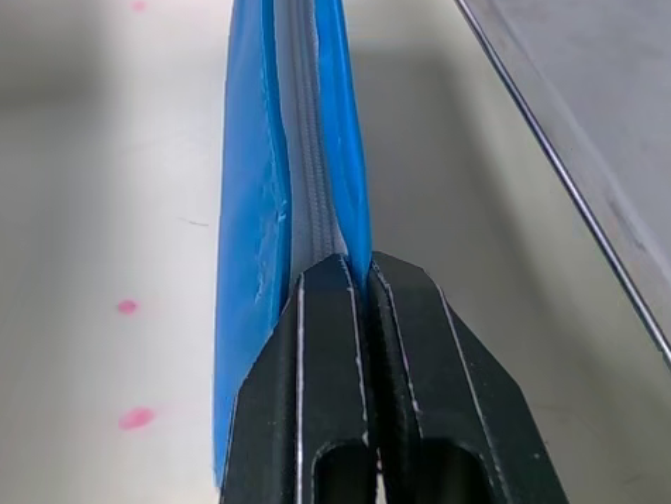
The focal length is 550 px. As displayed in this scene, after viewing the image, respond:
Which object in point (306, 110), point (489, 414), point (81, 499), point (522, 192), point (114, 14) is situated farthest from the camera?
point (114, 14)

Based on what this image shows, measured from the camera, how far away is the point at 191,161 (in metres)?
0.193

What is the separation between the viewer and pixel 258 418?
62 mm

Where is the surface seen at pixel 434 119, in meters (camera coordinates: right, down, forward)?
(0.035, -0.048, 0.200)

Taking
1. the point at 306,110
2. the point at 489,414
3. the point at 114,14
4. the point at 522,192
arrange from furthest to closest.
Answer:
the point at 114,14, the point at 522,192, the point at 306,110, the point at 489,414

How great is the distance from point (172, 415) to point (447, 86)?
0.487 ft

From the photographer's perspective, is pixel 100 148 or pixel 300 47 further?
pixel 100 148

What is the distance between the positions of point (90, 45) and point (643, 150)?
217 millimetres

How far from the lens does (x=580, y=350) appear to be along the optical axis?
0.157 meters

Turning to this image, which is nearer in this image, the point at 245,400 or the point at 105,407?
the point at 245,400

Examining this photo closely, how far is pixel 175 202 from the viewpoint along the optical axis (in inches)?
7.30

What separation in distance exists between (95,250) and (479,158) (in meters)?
0.133

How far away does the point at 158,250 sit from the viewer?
17.7cm

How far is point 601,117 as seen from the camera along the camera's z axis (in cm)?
19.5

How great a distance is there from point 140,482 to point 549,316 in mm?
122

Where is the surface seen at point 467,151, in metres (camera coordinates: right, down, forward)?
(0.045, -0.035, 0.193)

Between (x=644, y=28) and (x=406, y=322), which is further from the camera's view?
(x=644, y=28)

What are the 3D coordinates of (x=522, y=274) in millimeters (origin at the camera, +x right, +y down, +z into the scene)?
(56, 7, 170)

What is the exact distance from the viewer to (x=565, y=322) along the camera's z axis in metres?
0.162

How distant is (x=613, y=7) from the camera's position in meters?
0.225

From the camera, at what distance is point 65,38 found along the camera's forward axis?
9.02 inches

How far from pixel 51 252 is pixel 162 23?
0.376ft
